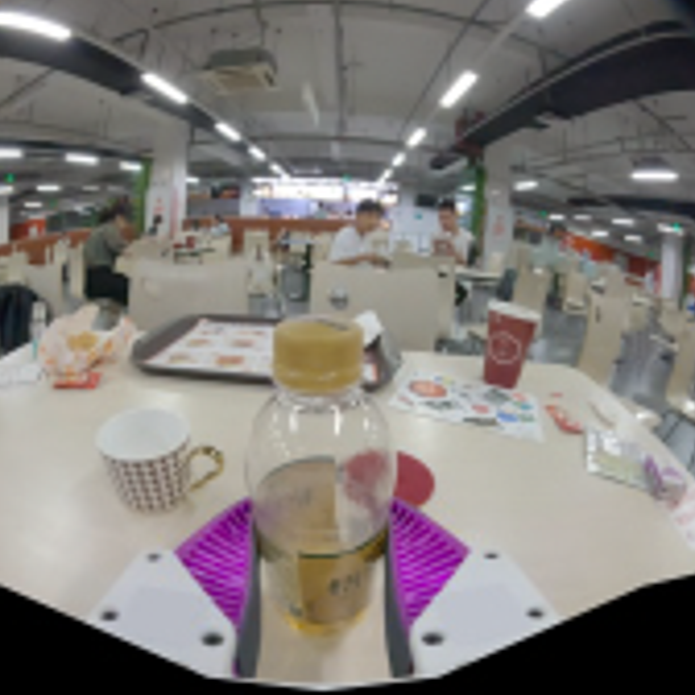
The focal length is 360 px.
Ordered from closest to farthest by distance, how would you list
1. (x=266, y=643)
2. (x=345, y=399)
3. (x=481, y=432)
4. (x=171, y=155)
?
(x=345, y=399) → (x=266, y=643) → (x=481, y=432) → (x=171, y=155)

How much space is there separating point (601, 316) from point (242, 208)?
714.5 cm

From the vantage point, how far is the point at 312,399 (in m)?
0.10

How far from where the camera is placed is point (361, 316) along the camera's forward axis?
710 mm

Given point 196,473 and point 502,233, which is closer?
point 196,473

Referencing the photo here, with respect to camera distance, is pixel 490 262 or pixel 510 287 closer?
pixel 510 287

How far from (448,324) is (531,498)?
5.319 feet

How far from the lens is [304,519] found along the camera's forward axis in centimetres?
9.9

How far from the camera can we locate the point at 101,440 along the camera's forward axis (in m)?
0.23

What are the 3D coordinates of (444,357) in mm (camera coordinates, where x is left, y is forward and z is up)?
(-181, 657, -18)

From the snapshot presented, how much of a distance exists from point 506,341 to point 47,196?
8366mm

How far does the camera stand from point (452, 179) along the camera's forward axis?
7.15 meters

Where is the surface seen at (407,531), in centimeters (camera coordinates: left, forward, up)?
(-2.1, 11.1, -6.2)

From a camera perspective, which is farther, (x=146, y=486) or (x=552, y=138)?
(x=552, y=138)

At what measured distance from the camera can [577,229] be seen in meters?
6.57

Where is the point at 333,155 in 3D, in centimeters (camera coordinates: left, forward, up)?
(25.4, 697.9, 413.4)

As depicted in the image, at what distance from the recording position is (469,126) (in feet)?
17.05

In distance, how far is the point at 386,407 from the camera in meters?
0.46

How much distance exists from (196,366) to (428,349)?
0.63 metres

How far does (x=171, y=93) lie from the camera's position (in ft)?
10.26

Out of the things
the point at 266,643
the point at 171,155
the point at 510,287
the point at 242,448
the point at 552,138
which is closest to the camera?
the point at 266,643

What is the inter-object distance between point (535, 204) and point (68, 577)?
843.3 centimetres

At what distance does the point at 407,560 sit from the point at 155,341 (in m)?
0.58
